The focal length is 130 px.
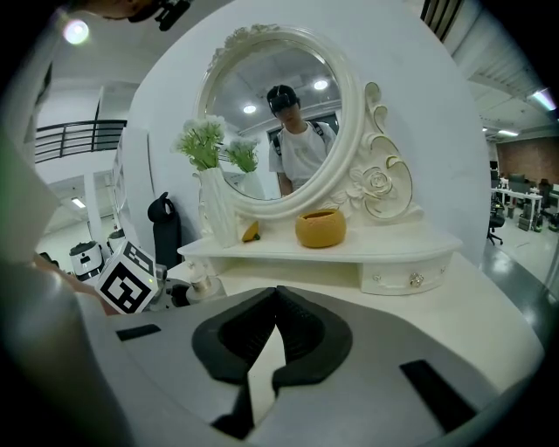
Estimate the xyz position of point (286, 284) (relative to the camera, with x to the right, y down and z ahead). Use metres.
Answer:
(0.018, 0.141, 0.280)

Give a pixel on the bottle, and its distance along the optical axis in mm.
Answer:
(203,284), 180 mm

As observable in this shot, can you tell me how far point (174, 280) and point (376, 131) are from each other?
1.654ft

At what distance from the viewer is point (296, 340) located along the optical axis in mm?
76

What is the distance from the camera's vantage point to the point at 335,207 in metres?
0.286

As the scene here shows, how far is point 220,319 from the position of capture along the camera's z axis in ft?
0.193

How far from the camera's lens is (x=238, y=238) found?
0.350 m

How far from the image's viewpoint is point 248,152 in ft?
1.435

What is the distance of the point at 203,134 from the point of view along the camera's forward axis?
26.9 cm

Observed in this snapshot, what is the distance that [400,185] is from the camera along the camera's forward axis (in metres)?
0.210

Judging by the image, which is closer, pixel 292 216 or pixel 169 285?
pixel 169 285

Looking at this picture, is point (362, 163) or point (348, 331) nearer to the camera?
point (348, 331)

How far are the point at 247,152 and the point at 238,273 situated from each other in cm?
40.9

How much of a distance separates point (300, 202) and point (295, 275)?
0.579 ft

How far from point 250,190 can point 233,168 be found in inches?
4.30

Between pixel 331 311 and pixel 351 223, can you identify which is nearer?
pixel 331 311

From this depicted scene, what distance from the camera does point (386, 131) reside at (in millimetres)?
196

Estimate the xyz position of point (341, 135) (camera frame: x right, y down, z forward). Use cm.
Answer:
(13.0, -17.8, 22.9)
